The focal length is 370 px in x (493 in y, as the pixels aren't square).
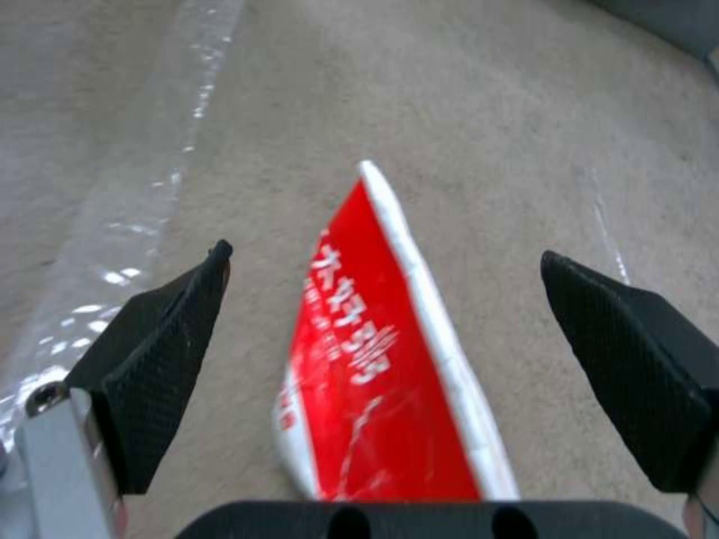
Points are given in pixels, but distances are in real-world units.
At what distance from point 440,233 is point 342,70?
143mm

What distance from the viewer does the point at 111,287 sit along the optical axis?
0.690 feet

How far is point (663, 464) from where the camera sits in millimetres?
76

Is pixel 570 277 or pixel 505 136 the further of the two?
pixel 505 136

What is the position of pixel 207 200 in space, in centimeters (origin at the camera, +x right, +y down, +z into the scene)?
(-10.3, -3.5, 24.6)

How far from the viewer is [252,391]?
8.01 inches

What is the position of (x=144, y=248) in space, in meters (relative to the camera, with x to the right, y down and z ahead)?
(-0.132, -0.010, 0.223)

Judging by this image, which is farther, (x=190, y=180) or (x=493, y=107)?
(x=493, y=107)

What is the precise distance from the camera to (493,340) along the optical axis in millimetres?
253

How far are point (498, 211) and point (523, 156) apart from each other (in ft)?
0.204

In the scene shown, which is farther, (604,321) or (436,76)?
(436,76)

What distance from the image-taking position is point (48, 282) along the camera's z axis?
0.201 metres

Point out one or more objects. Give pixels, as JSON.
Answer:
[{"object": "cup", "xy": [375, 360]}]

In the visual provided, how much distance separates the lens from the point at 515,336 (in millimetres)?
258

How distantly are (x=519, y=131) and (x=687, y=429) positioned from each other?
302 mm

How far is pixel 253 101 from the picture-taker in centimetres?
29.2

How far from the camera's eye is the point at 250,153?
27.1cm

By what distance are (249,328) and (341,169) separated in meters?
0.118
